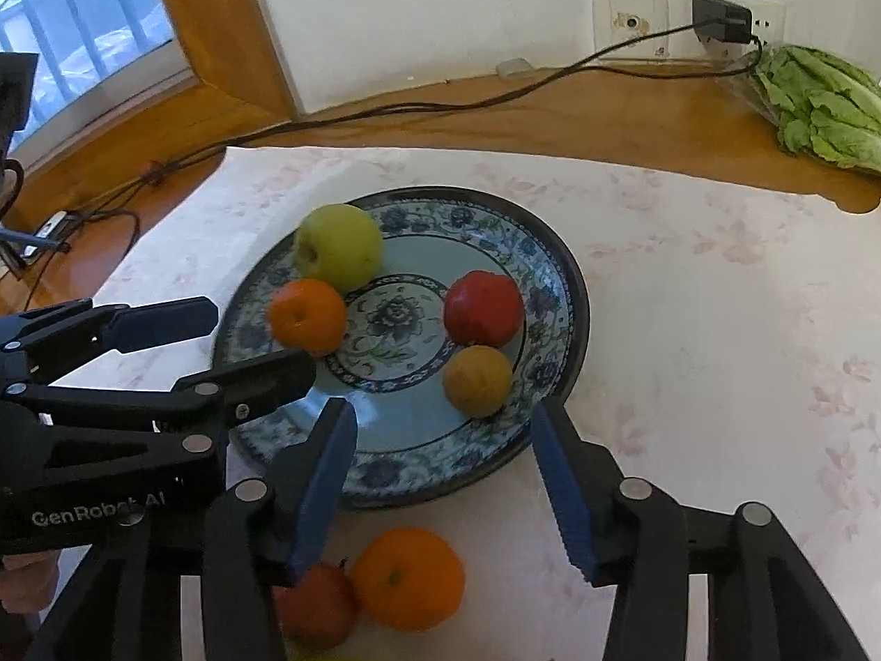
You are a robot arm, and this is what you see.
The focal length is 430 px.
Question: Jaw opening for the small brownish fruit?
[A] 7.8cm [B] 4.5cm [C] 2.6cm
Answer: [C]

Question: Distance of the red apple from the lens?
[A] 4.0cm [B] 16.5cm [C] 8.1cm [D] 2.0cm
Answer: [B]

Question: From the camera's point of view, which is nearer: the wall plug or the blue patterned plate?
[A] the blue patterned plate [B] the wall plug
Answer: [A]

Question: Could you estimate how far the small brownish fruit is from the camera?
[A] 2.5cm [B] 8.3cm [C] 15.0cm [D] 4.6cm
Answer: [C]

